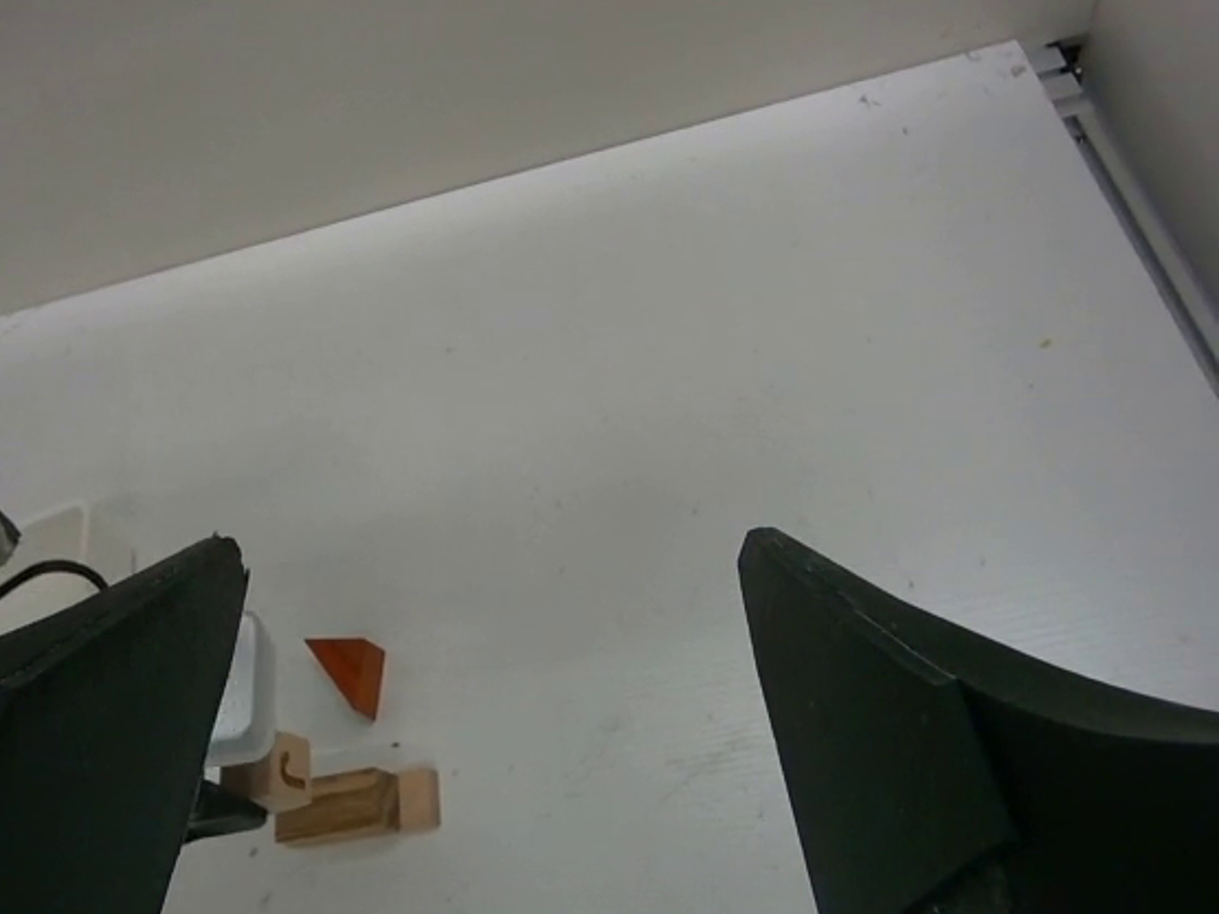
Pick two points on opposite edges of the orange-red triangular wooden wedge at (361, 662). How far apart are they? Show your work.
True size ≈ 3.4 cm
Endpoints: (334, 684), (381, 648)
Apparent size = sqrt((381 - 334)^2 + (684 - 648)^2) = 59 px
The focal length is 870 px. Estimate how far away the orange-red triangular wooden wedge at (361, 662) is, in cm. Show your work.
Distance from the camera = focal length * true size / apparent size = 870 * 3.4 / 59 = 50.1 cm
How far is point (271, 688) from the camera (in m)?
0.276
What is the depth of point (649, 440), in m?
0.549
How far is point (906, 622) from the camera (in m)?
0.098
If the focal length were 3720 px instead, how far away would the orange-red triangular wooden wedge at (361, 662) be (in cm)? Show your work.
Distance from the camera = focal length * true size / apparent size = 3720 * 3.4 / 59 = 214.4 cm
